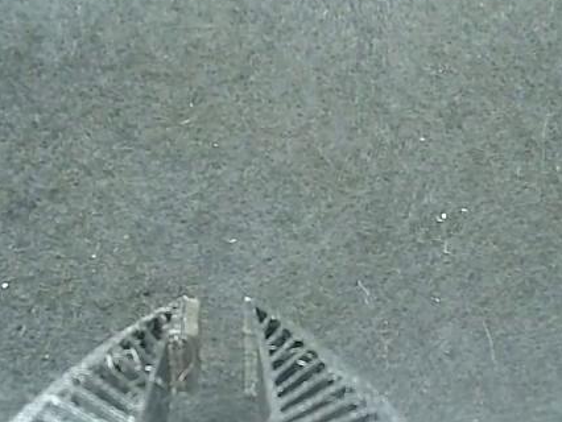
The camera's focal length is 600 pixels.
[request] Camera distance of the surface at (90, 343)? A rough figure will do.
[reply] 14 cm
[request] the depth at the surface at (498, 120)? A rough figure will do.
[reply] 16 cm
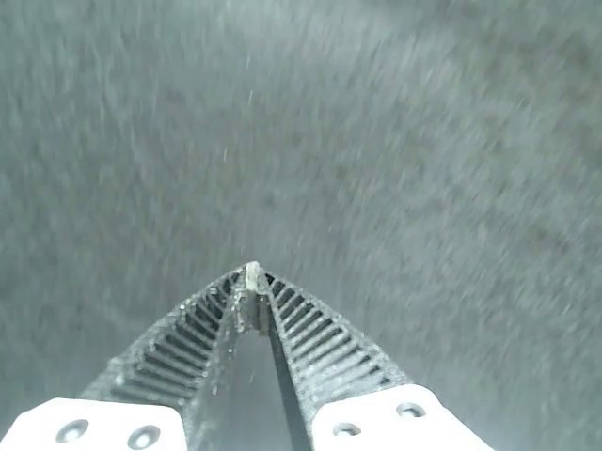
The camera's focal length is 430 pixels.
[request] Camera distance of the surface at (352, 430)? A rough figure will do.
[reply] 8 cm
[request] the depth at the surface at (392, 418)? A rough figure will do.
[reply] 8 cm
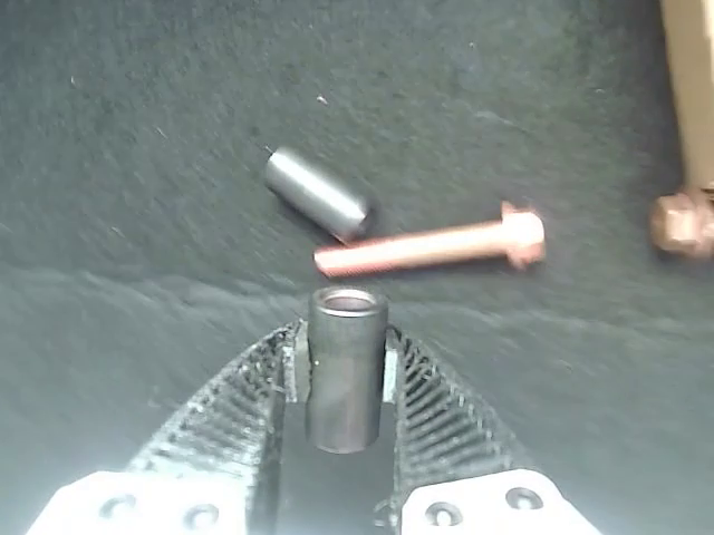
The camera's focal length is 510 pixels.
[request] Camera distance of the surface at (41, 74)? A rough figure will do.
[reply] 23 cm
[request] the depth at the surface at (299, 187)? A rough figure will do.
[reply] 18 cm
